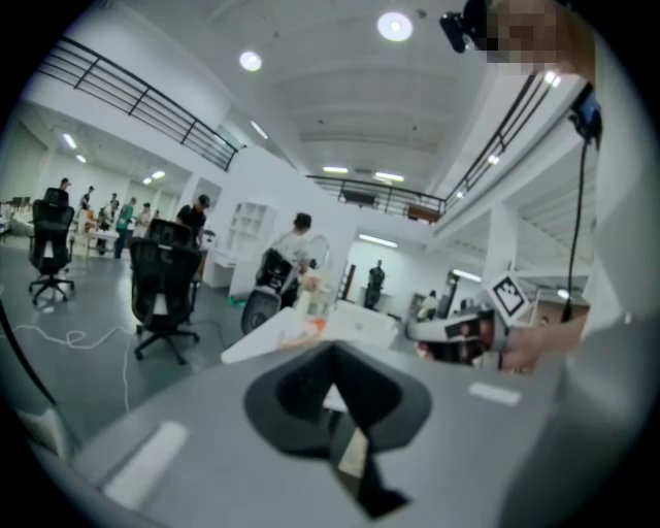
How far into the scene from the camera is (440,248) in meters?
3.71

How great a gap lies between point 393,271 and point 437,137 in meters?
4.45

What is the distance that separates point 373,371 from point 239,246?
3.60 m

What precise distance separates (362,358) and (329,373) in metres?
0.04

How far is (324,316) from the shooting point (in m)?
2.52

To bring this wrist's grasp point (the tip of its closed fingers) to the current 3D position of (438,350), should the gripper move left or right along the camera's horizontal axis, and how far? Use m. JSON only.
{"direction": "right", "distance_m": 0.163}

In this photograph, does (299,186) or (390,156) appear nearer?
(299,186)

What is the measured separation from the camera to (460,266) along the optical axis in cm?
391.5

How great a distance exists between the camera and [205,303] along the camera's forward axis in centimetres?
199.7

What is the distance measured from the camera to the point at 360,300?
4.68 metres

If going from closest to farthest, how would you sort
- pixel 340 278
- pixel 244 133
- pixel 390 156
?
pixel 340 278 < pixel 244 133 < pixel 390 156

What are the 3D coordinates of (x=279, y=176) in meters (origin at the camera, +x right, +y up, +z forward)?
(-1.143, 1.948, 3.063)

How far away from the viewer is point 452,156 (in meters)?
3.07

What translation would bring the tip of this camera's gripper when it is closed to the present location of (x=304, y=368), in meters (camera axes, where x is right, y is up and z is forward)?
(-0.022, 0.000, -0.039)

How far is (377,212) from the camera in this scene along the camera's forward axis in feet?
13.06

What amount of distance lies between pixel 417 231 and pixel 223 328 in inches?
175.95

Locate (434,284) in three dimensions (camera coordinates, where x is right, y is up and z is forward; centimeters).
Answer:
(304.0, -56.4, 410.0)

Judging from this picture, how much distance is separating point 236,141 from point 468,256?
7.38 m

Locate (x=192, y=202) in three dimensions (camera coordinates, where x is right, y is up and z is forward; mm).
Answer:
(-3556, 1596, 3014)

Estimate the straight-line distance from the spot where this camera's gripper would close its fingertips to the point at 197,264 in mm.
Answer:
1283

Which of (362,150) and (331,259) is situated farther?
(362,150)

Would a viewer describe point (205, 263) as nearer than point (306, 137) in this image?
Yes

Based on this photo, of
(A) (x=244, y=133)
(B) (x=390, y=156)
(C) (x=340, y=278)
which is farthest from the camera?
(B) (x=390, y=156)

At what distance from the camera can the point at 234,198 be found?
337.5 centimetres

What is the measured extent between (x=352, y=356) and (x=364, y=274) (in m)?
4.77

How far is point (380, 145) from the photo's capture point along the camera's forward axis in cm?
458.4

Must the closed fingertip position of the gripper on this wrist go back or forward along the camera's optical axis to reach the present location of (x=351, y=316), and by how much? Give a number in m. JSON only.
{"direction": "forward", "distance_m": 0.846}
